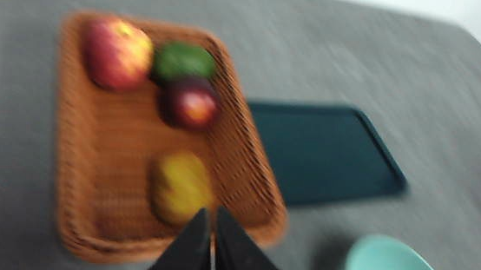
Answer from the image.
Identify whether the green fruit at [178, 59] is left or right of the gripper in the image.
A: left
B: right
A: left

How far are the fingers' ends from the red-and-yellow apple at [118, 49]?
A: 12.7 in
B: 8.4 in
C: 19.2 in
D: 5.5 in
A: 12.7 in

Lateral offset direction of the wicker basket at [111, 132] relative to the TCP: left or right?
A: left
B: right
A: left

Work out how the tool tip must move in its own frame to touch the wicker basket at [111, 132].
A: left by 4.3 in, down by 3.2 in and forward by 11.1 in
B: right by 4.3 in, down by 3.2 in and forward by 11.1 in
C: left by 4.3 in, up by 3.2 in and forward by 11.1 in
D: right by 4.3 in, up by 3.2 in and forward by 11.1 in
A: left by 4.3 in, down by 3.2 in and forward by 11.1 in

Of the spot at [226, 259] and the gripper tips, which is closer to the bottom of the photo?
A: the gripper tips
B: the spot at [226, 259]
B: the spot at [226, 259]

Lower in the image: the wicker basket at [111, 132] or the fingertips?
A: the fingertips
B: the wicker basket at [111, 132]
A: the fingertips

